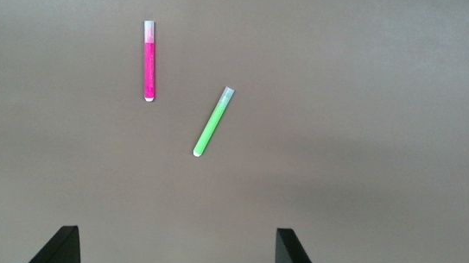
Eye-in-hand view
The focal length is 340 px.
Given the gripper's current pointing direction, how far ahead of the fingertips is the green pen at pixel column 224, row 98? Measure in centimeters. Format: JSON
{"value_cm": 40.6}
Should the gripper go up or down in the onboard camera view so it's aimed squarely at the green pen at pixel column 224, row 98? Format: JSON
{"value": "up"}
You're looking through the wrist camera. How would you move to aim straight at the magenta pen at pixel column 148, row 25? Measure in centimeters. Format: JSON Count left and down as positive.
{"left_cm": 7.5, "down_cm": -16.0}
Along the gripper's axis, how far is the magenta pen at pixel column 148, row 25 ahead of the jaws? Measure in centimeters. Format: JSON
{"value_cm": 39.9}
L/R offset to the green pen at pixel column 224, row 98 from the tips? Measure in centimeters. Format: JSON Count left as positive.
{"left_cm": -5.1}
